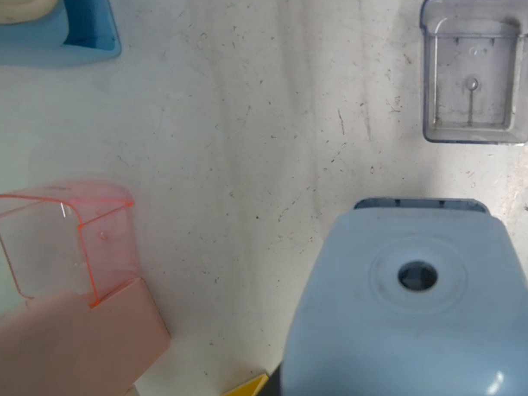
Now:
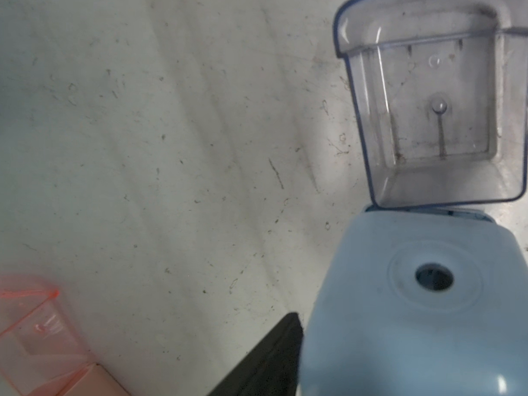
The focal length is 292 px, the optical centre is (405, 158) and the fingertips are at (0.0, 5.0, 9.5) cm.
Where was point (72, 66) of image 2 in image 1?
[208, 20]
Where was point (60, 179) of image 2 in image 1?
[168, 105]
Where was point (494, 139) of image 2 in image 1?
[509, 114]
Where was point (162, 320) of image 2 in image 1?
[213, 240]
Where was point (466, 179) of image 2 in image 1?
[484, 144]
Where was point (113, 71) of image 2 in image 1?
[238, 28]
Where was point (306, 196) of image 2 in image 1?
[360, 142]
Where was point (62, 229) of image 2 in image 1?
[156, 147]
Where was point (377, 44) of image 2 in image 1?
[436, 34]
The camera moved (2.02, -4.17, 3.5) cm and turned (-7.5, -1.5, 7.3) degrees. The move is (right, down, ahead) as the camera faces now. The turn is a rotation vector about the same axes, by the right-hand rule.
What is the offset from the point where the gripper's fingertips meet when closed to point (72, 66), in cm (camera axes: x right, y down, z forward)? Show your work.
In image 1: (208, 20)
Lens distortion: small
With the camera's turn undone = (208, 20) rotated by (7.5, 1.5, -7.3) degrees = (187, 1)
Parallax in x = 187 - 72 = 115 px
Pixels from centre = 187 - 405 = -218 px
Depth = (focal length * move right - pixels from centre * move ahead) / parallax = (292 * 2.02 - (-218) * 3.5) / 115 = (589.84 - (-763)) / 115 = 1352.84 / 115 = 11.8 cm
Right of the camera ≈ -13.5 cm
Down from the camera ≈ -3.5 cm
Offset = (right, down, depth) - fingertips = (-13.5, -3.5, 11.8) - (0.0, 5.0, 9.5) = (-13.5, -8.5, 2.3) cm
Would the fingertips close on that exact spot? no
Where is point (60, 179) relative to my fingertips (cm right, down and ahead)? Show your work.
In image 1: (168, 105)
Lens distortion: small
With the camera's turn undone = (168, 105) rotated by (7.5, 1.5, -7.3) degrees = (167, 97)
Parallax in x = 167 - 60 = 107 px
Pixels from centre = 167 - 405 = -238 px
Depth = (focal length * move right - pixels from centre * move ahead) / parallax = (292 * 2.02 - (-238) * 3.5) / 107 = (589.84 - (-833)) / 107 = 1422.84 / 107 = 13.3 cm
Right of the camera = (x - centre x) * depth / focal length = (60 - 405) * 13.3 / 292 = -15.7 cm
Down from the camera = (y - centre y) * depth / focal length = (179 - 158) * 13.3 / 292 = 1.0 cm
Offset = (right, down, depth) - fingertips = (-15.7, 1.0, 13.3) - (0.0, 5.0, 9.5) = (-15.7, -4.0, 3.8) cm
Would the fingertips close on that exact spot? no
